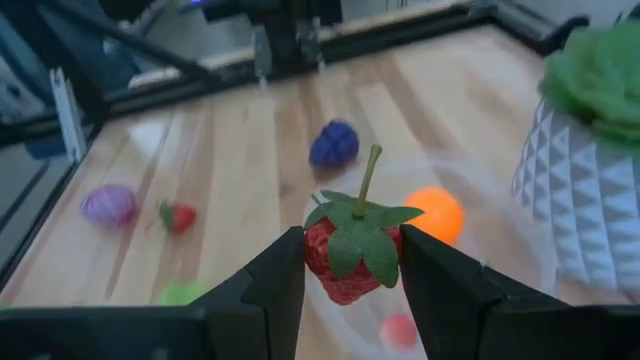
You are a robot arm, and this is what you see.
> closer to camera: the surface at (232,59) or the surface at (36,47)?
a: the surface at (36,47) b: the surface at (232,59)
a
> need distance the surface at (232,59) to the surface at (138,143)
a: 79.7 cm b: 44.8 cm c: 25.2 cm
c
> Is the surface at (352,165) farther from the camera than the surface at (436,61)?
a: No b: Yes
a
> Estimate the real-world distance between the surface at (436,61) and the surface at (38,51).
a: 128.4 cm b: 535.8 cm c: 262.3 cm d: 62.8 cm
d
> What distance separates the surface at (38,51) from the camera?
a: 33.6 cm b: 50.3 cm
b
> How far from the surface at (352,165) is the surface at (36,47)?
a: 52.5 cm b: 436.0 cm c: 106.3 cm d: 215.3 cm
a
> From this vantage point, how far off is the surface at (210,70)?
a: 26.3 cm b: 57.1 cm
b
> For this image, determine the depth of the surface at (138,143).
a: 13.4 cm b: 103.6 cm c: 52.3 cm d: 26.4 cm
c
